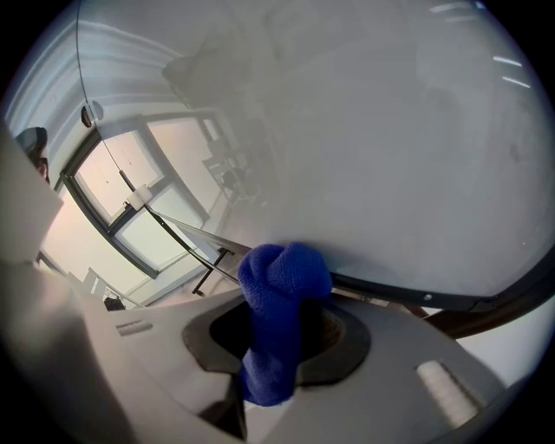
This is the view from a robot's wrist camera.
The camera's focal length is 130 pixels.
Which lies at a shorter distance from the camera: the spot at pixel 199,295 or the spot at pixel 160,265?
Pretty sure it's the spot at pixel 199,295.
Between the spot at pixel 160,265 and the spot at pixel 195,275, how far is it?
I'd say 61 cm.
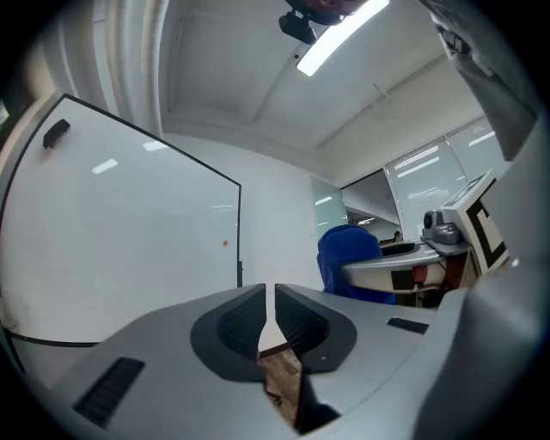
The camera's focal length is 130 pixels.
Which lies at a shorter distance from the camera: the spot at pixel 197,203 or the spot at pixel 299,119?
Pretty sure it's the spot at pixel 197,203.
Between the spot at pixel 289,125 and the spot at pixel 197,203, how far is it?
I'd say 241 cm.
